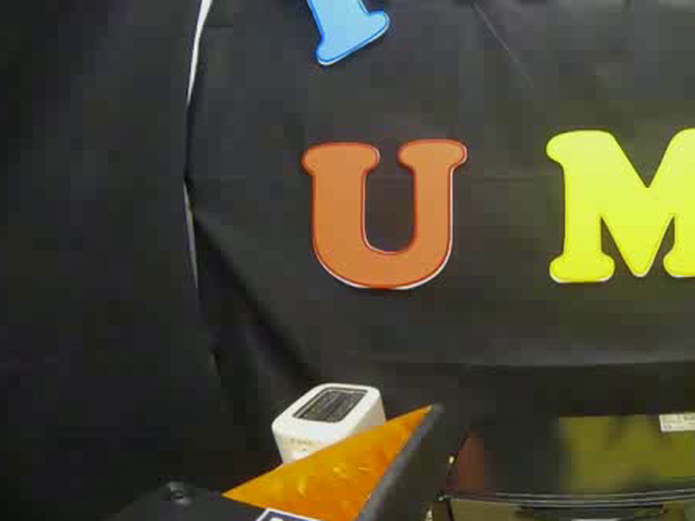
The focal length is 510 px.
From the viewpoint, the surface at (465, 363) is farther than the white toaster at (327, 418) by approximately 16.1 centimetres.
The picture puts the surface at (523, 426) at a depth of 55.2 centimetres.
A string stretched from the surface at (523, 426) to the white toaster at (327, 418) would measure 28.3 centimetres.
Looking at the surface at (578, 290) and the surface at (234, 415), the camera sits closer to the surface at (578, 290).
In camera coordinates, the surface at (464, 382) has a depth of 86.5 centimetres.
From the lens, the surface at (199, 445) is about 96.2 centimetres away.
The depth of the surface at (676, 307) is 69.8 centimetres.
